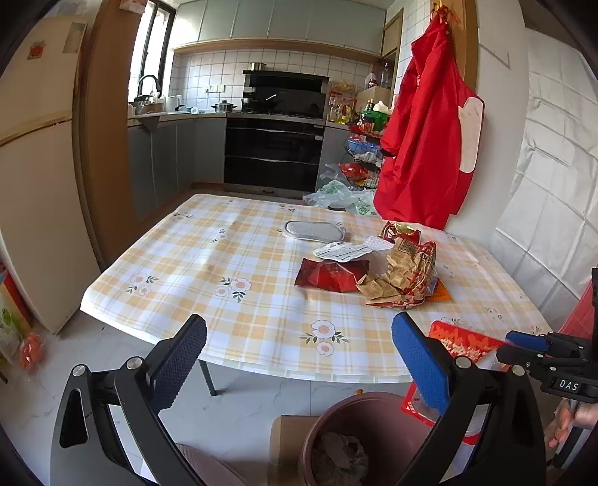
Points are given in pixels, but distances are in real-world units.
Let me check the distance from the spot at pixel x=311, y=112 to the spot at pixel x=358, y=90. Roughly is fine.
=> about 62cm
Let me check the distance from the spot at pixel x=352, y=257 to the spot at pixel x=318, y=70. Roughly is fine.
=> about 249cm
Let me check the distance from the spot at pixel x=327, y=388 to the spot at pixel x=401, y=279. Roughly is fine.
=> about 56cm
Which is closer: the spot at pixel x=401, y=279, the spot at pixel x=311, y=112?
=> the spot at pixel x=401, y=279
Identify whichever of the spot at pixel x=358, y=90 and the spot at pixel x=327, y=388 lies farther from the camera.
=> the spot at pixel x=358, y=90
